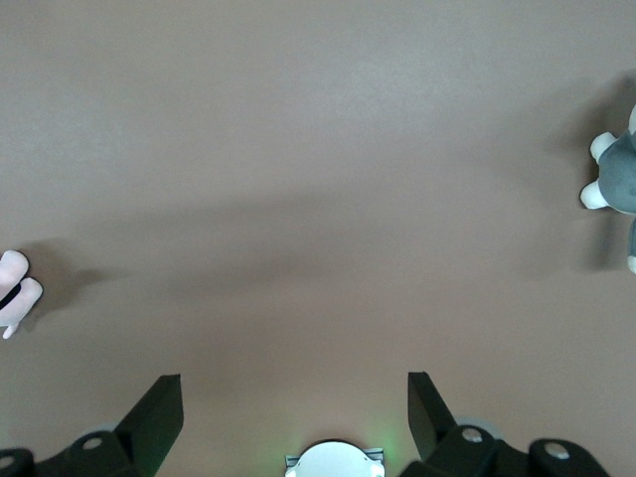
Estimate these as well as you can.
From the lens, the point at [293, 149] is about 58.2 cm away.
From the camera's viewpoint, the farther of the point at [445, 123] and the point at [516, 455] is the point at [445, 123].
The camera is separated from the point at [254, 301] by 64.9 cm.
Given the point at [373, 392] and the point at [541, 26], the farther one from the lens is the point at [373, 392].
The camera depth at the point at [351, 144] is 57.8 cm.
